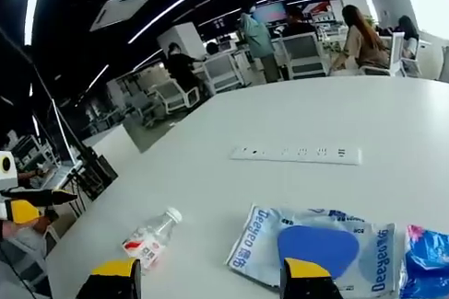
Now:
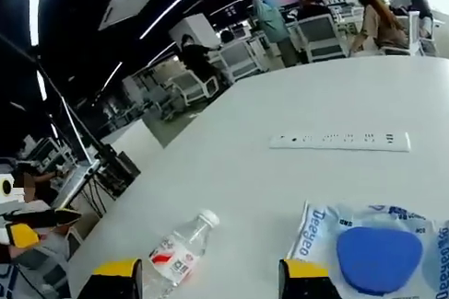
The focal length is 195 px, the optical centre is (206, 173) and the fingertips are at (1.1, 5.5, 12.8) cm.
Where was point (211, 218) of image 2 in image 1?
[175, 214]
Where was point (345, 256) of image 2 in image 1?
[284, 249]
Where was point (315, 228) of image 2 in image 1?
[259, 224]
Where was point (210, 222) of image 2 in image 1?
[175, 217]
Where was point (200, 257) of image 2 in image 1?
[165, 246]
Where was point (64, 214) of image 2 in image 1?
[59, 195]
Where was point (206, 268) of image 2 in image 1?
[169, 256]
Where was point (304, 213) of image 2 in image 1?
[250, 212]
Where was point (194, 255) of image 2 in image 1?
[160, 244]
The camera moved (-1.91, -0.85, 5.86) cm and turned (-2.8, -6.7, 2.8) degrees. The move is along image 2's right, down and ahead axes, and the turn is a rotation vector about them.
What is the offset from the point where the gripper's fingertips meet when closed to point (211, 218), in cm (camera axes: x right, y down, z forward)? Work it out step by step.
Match in image 1: (175, 214)
Lens distortion: small
Corrected for the turn = (175, 214) rotated by (2.8, 6.7, -2.8) degrees = (200, 205)
Parallax in y = 205 − 218 = -13 px
Pixels from centre = 205 − 173 = 32 px
Depth = (focal length × move down − pixels from centre × move ahead) ÷ parallax = (195 × (-0.85) − 32 × 5.86) ÷ (-13) = (-165.75 − 187.52) ÷ (-13) = -353.27 ÷ (-13) = 27.2 cm
Right of the camera ≈ 0.6 cm
Down from the camera ≈ 6.5 cm
From the fingertips = (right, down, depth) − fingertips = (0.6, 6.5, 27.2) − (1.1, 5.5, 12.8) = (-0.5, 1.0, 14.4) cm
Between the fingers? no
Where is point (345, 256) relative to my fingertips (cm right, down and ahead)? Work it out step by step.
Match in image 1: (284, 249)
Lens distortion: too large to triangulate
Depth by eye ≈ 15.4 cm
Right of the camera ≈ 14.7 cm
Down from the camera ≈ 8.8 cm
From the fingertips = (right, down, depth) − fingertips = (14.7, 8.8, 15.4) − (1.1, 5.5, 12.8) = (13.6, 3.3, 2.6) cm
Between the fingers? no
